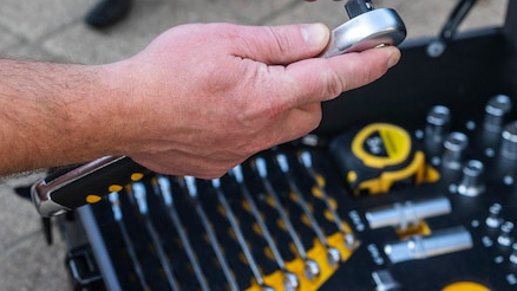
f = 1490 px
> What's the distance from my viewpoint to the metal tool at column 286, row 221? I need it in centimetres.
106.4 centimetres
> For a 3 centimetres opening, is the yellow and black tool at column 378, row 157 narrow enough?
nope
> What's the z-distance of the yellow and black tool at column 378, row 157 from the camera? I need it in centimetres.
110.2 centimetres
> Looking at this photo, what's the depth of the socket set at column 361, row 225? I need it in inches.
41.8 inches
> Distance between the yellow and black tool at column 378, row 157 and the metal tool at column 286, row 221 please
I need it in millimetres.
88 millimetres
